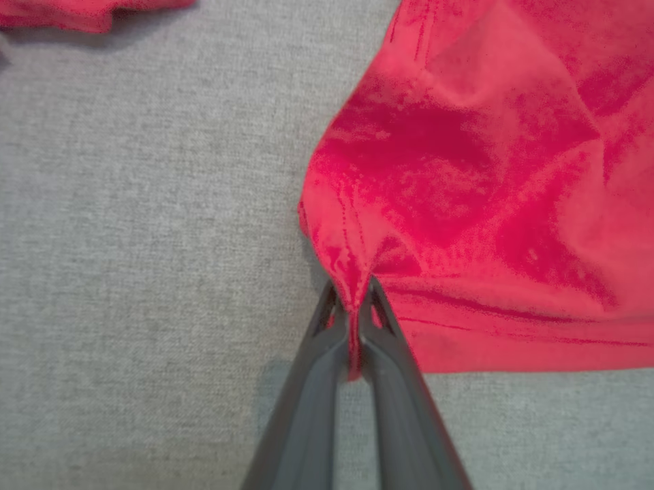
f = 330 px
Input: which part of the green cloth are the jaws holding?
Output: the corner, but the cloth is red, not green
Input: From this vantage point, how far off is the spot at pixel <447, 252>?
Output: About 12.7 cm
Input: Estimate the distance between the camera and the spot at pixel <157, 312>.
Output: About 11.6 cm
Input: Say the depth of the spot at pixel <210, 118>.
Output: About 13.3 cm
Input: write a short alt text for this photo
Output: a gripper pinches the corner of a wrinkled red cloth on a grey surface.
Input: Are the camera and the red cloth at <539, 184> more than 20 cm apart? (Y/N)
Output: N
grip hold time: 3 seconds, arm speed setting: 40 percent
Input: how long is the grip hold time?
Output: the grip hold time is 3 seconds.
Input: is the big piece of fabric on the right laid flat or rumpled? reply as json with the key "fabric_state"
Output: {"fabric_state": "rumpled"}
